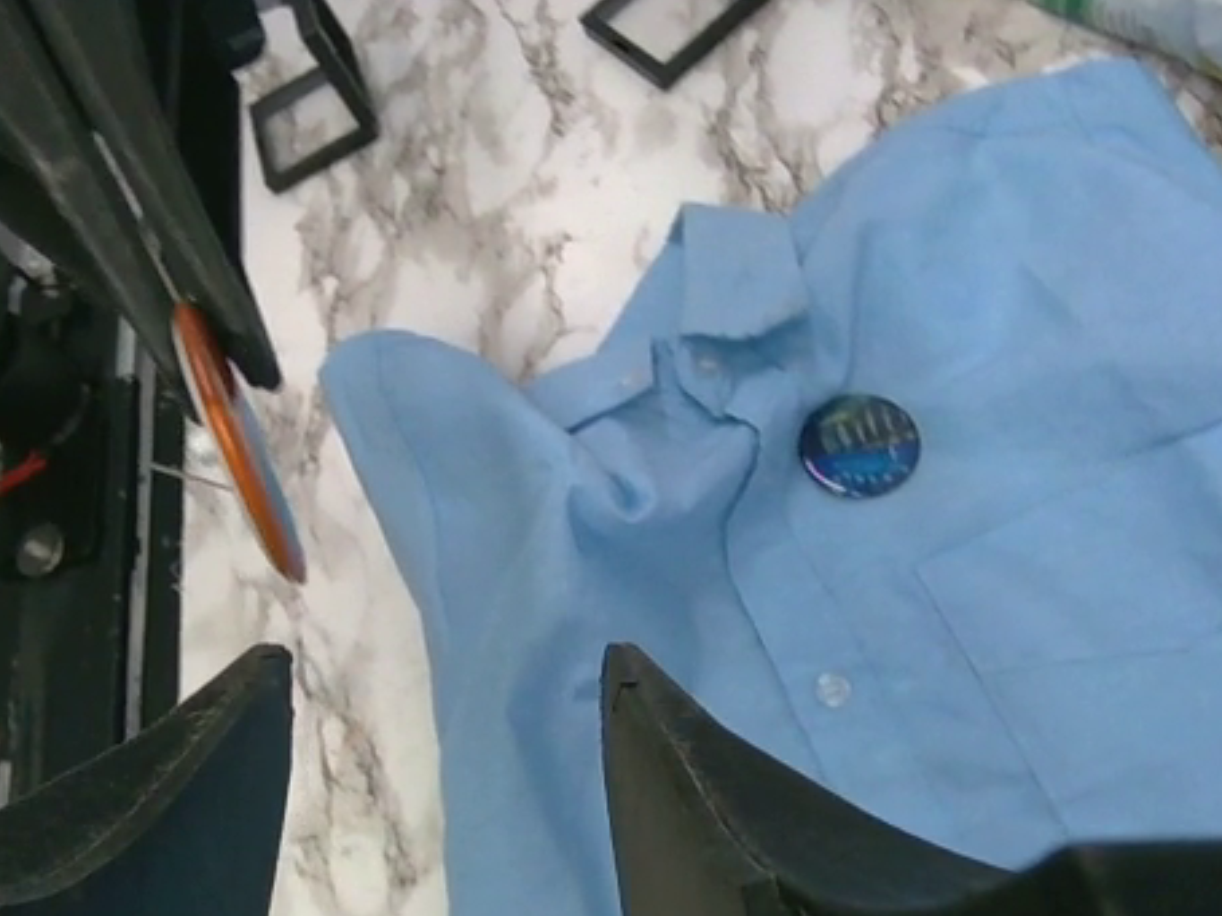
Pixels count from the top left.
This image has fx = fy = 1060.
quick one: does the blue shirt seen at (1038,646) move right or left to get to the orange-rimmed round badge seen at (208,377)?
left

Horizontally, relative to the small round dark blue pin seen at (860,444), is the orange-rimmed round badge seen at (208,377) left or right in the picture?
left

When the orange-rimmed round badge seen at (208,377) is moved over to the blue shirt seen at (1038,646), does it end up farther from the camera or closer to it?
farther

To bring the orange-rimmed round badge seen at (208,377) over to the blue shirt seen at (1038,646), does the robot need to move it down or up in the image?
down

